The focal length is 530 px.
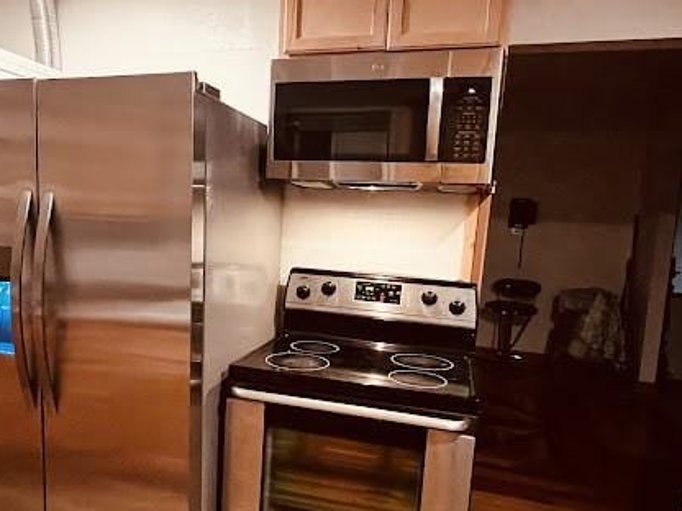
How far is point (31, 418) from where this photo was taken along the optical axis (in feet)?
5.22

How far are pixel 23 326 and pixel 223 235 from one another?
668 mm

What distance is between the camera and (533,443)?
11.7 ft

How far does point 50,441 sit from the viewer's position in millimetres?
1583

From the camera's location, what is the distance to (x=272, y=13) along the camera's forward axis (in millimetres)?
2356

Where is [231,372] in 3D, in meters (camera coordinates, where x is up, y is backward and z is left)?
(-0.39, -1.70, 0.36)

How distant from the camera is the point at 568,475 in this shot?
311 cm

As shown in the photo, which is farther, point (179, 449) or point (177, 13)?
point (177, 13)

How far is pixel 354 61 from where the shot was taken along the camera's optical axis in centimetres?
188

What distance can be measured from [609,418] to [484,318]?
7.31ft

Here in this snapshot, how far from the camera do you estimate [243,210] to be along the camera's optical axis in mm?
1835

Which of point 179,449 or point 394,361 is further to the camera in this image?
point 394,361

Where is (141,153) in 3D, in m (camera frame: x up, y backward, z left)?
(0.29, -1.48, 0.57)

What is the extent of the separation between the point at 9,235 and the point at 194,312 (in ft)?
2.17

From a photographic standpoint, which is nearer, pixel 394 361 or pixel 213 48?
pixel 394 361

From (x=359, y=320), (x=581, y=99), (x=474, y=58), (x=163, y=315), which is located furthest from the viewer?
(x=581, y=99)

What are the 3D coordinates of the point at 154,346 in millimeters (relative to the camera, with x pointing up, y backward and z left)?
(-270, -1500, 552)

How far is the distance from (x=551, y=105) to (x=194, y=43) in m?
3.72

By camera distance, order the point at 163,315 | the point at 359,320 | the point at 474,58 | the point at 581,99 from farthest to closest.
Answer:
the point at 581,99 > the point at 359,320 > the point at 474,58 > the point at 163,315

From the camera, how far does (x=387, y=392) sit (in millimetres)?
1585

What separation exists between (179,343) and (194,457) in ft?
1.20

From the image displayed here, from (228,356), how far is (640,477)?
9.07ft

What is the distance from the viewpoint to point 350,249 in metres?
2.28
